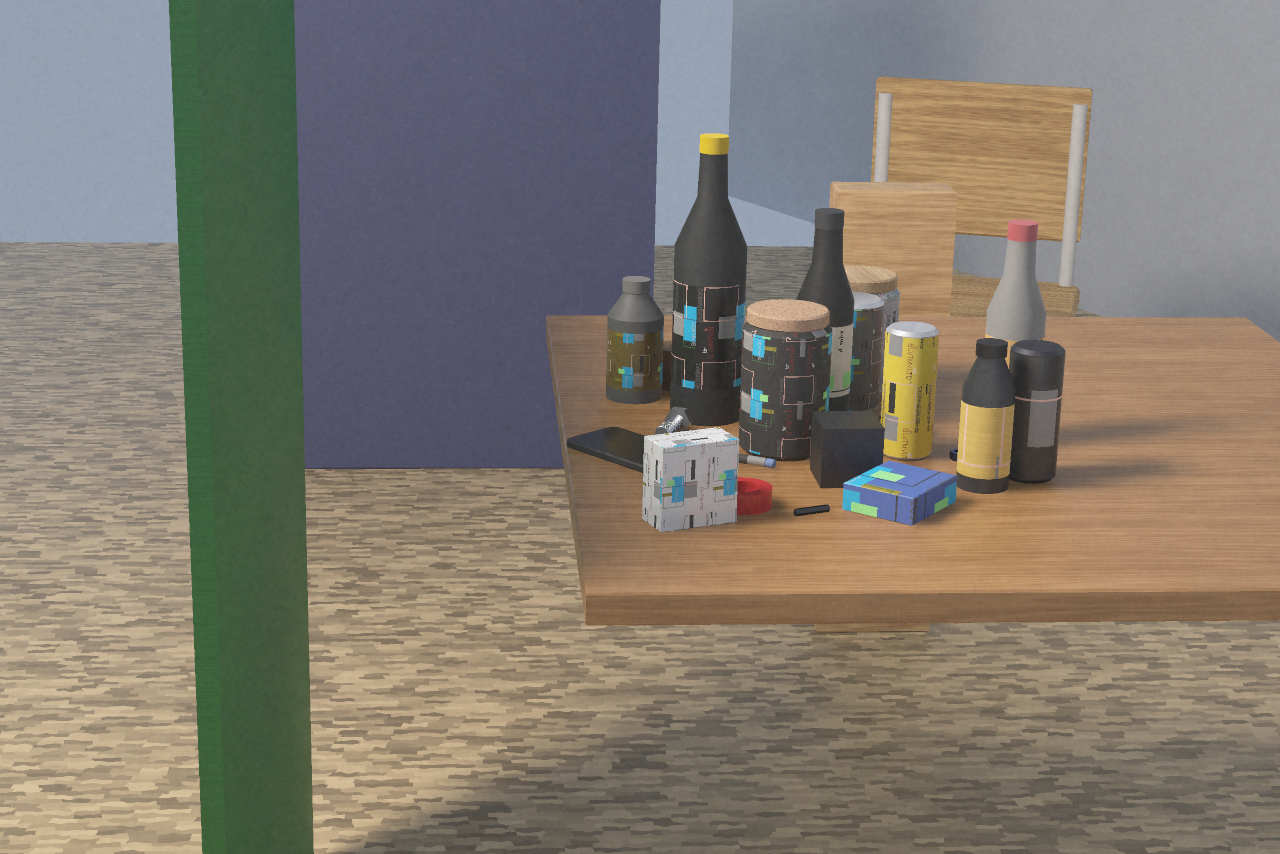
Of the two, the box at 899,492 and the bottle at 635,345, the one nearest the camera is the box.
The distance from the camera to the surface at 819,272 exceeds that to the surface at 234,184 by 31 centimeters.
The segment joining the can at 909,390 and the surface at 625,330 has a length of 34 centimeters.
The surface at 625,330 is at a depth of 237 centimeters.
From the surface at 925,408 to the bottle at 635,345 it is 34 centimeters.
Measured in 3D, the distance from the box at 899,492 to the surface at 267,781 is 74 centimeters.
